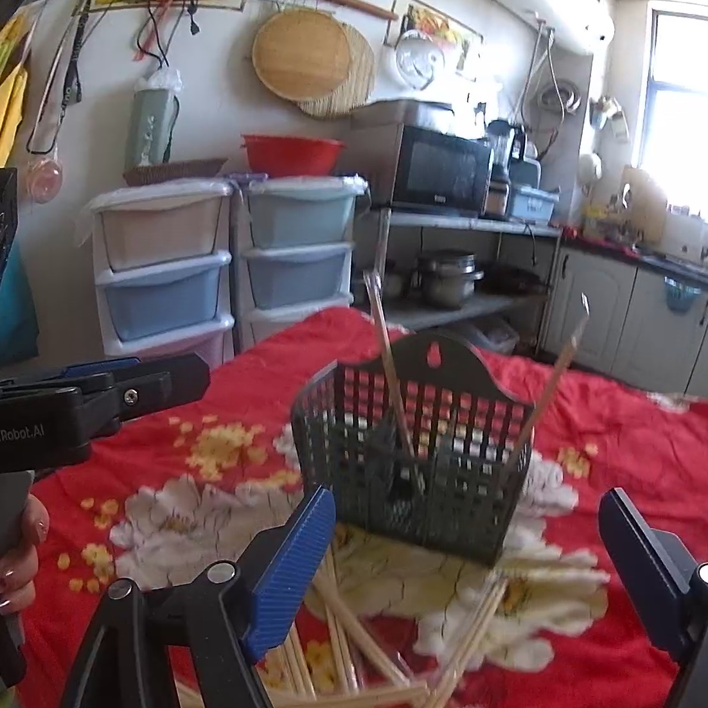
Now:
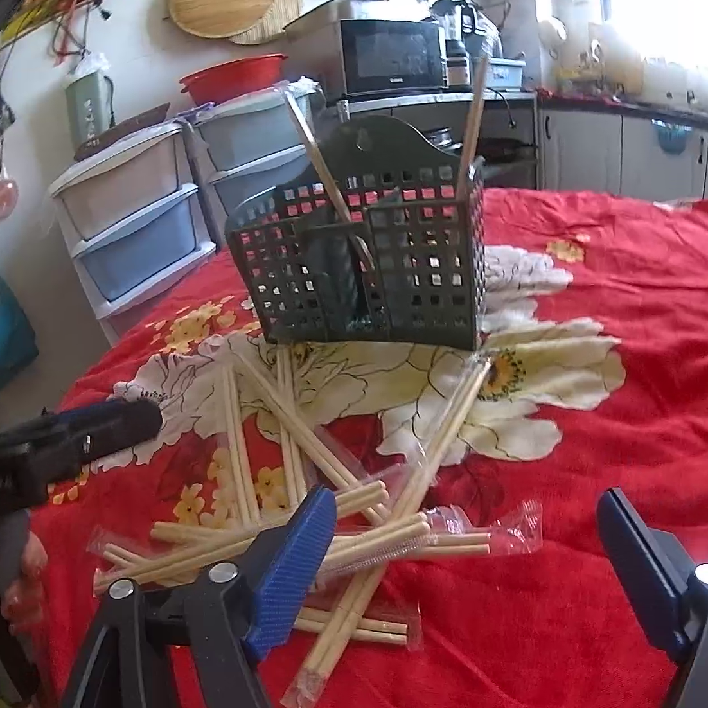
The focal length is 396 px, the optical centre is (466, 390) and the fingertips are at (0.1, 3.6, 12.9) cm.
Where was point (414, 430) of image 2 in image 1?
[443, 636]
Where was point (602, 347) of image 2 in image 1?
[594, 583]
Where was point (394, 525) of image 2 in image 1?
out of view
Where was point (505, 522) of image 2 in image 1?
out of view
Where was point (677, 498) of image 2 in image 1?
[628, 706]
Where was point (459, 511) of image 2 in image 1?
out of view
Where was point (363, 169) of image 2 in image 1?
[426, 379]
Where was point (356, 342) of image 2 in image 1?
[396, 542]
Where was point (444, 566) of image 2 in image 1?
out of view
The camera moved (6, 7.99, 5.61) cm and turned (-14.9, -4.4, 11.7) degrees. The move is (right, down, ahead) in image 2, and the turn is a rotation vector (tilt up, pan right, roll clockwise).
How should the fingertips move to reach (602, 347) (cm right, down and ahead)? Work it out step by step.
Match in image 1: (594, 583)
Lens distortion: too large to triangulate
Estimated depth ≈ 23.7 cm
Right of the camera ≈ 8.5 cm
Down from the camera ≈ -2.7 cm
From the fingertips = (right, down, depth) - fingertips = (8.5, -2.7, 23.7) - (0.1, 3.6, 12.9) = (8.4, -6.3, 10.8) cm
Between the fingers? no
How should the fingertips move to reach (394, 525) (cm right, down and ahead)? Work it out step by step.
Match in image 1: out of view, so can't triangulate
Estimated depth ≈ 15.2 cm
Right of the camera ≈ -2.9 cm
Down from the camera ≈ 5.5 cm
From the fingertips = (right, down, depth) - fingertips = (-2.9, 5.5, 15.2) - (0.1, 3.6, 12.9) = (-3.0, 1.9, 2.3) cm
Between the fingers? no
